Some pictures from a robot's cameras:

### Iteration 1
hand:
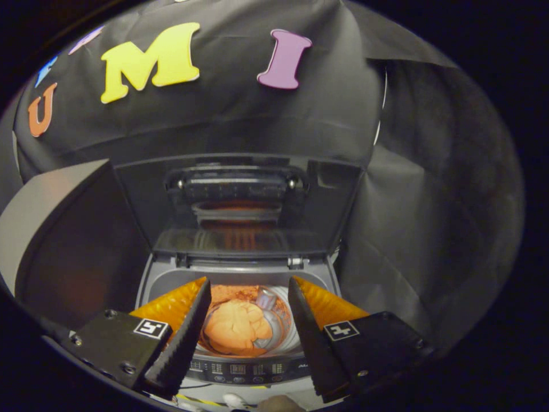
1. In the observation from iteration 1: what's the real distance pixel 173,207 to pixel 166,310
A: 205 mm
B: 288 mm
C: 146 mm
A
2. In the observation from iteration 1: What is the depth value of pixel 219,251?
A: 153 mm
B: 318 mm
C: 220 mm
B

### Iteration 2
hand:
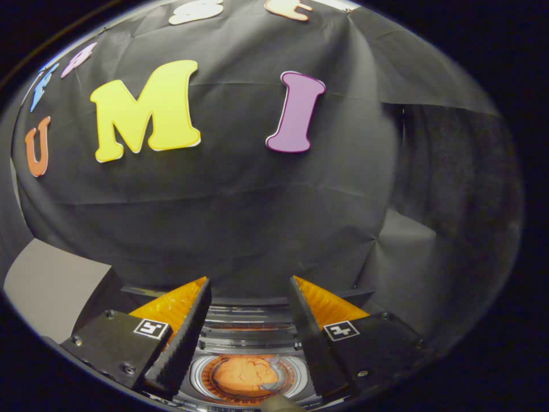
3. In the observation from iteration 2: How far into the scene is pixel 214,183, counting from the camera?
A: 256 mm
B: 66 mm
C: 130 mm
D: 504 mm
D
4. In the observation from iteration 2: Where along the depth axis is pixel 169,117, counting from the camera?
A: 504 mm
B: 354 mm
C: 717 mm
B
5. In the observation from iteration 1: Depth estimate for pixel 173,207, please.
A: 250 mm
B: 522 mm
A
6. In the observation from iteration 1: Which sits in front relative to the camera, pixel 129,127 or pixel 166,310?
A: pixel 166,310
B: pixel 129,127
A
